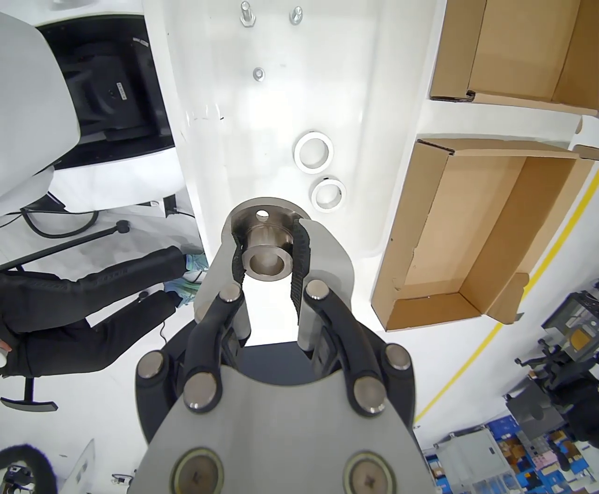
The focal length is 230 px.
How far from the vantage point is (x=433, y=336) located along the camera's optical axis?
200.8 centimetres

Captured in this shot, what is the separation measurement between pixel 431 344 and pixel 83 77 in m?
2.848

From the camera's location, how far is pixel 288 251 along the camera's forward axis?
0.127 m

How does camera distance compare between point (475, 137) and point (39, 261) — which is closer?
point (475, 137)

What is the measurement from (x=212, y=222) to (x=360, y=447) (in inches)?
12.32

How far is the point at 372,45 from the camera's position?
0.749ft

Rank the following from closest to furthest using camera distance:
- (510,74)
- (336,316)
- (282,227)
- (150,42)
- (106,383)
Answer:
(336,316) → (282,227) → (150,42) → (510,74) → (106,383)

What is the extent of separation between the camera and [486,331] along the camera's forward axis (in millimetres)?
2037

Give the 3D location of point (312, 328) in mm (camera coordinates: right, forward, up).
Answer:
(10, 86, -35)

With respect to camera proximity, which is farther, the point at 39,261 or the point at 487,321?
the point at 487,321

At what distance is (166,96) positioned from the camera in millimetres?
237

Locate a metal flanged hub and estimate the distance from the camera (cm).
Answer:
(266, 255), 13.2 cm

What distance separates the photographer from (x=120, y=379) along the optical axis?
6.061 ft

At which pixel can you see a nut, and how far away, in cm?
[257, 73], 23.3 cm

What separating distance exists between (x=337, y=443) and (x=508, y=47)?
0.420 metres

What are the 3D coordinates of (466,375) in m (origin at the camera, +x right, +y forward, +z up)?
(2.228, 2.594, -1.689)

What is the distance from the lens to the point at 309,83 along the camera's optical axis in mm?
243

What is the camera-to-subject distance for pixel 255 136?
0.269m

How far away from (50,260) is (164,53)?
1470mm
